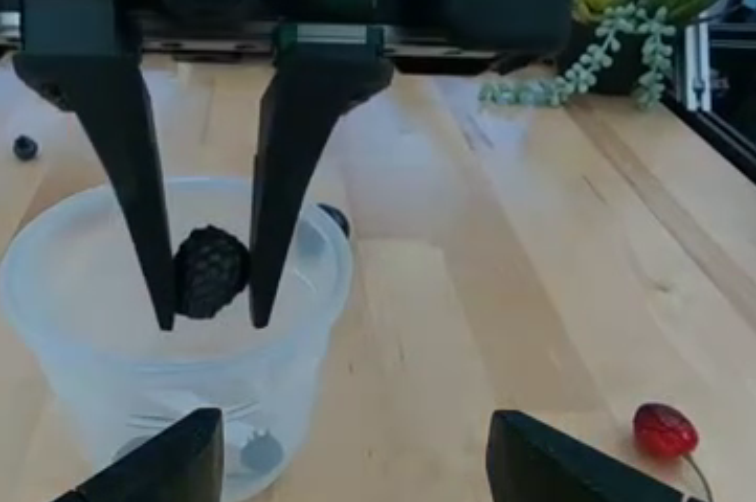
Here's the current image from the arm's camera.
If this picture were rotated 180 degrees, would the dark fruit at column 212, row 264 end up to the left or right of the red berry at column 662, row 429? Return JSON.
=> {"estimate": "right"}
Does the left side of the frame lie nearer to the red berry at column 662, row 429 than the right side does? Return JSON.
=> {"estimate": "no"}
